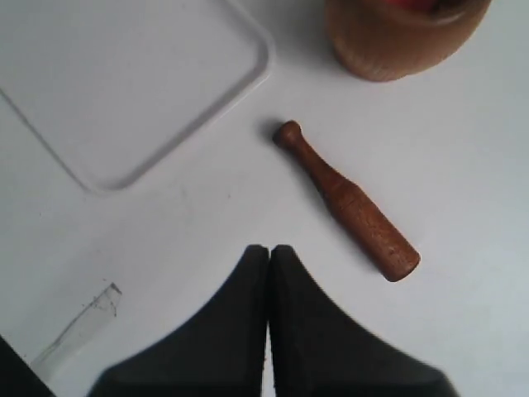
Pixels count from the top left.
To tow the pestle toward the nearer side edge of the picture, do you pull it left?
no
If the mortar tows the tape behind it, which way is the pair heading in the image, left or right?
right
If the gripper is at the image centre, which way, left or right, must it move in the image to get away from the mortar?
left
If tape were laid horizontally from the left edge of the picture, which would it reach using less tape, the pestle or the tape?
the tape
